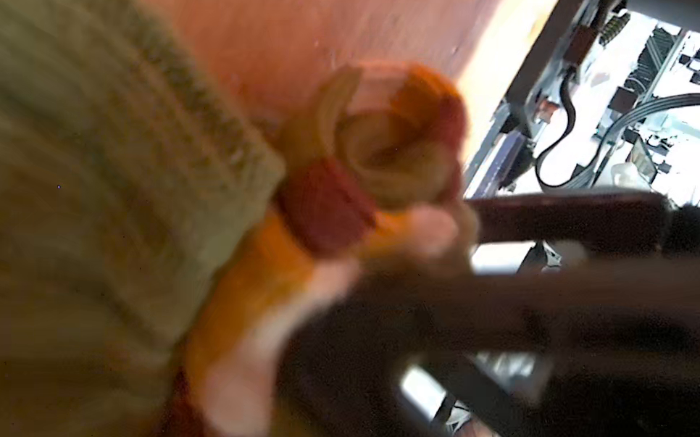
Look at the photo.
3D dist pixel (566,106) to pixel (552,90)	1.1 centimetres.
3D dist pixel (492,122) to pixel (307,86)	13.6 centimetres.
3D dist pixel (232,10) to pixel (513,75)	15.5 centimetres.
